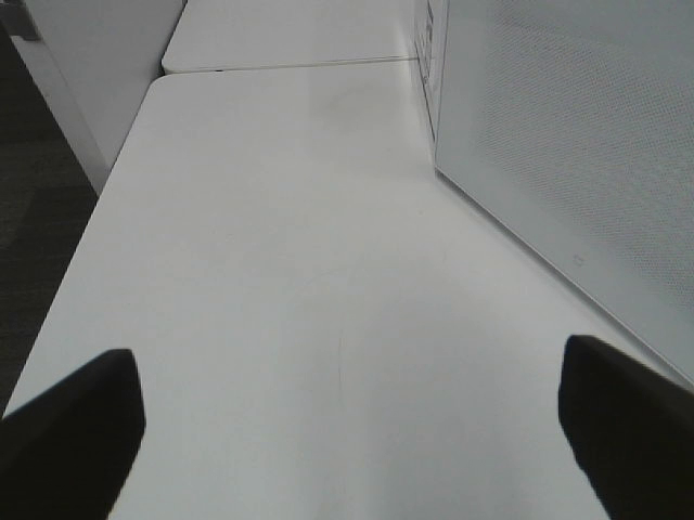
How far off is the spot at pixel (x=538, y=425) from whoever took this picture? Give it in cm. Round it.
37 centimetres

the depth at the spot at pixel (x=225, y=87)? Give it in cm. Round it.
71 centimetres

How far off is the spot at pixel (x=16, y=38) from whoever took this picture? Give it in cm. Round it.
50 centimetres

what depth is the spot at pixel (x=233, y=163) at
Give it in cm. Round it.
60 centimetres

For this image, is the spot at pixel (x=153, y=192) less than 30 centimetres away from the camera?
No

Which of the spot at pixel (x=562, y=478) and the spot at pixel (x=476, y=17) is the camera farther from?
The spot at pixel (x=476, y=17)

